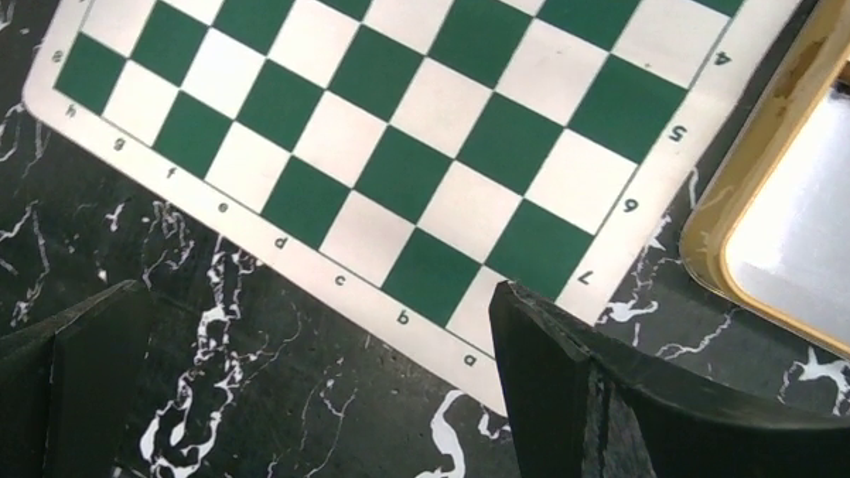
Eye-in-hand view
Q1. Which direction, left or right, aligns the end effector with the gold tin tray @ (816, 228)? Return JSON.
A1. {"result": "right"}

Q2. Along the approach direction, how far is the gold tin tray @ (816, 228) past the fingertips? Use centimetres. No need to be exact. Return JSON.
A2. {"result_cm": 8}

